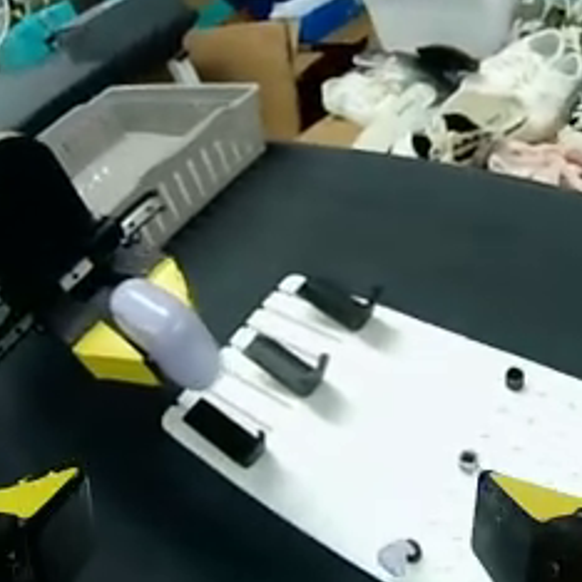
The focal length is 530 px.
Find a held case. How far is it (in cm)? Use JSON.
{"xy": [160, 329], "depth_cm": 20.0}
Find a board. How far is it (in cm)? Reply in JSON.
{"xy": [446, 434], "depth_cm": 28.9}
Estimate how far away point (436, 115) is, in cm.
80.0
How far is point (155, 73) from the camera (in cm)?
145.7
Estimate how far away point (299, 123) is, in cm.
160.8
